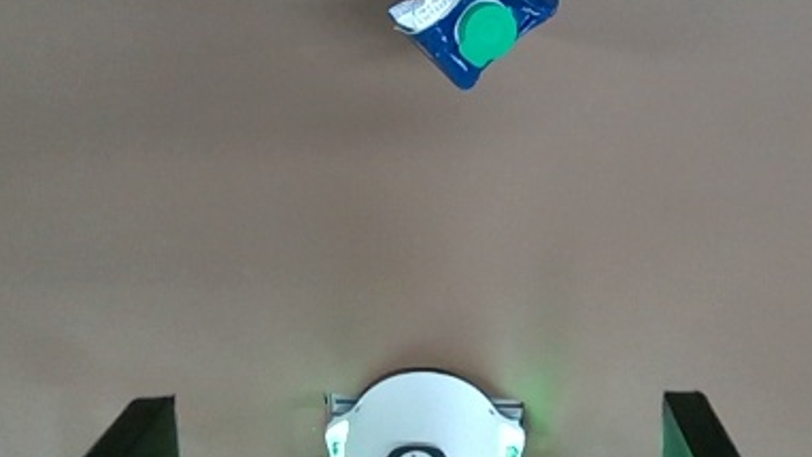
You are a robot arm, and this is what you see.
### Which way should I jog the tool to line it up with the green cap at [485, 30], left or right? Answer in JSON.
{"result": "right"}

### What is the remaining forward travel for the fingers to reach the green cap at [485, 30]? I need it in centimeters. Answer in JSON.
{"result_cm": 29.2}

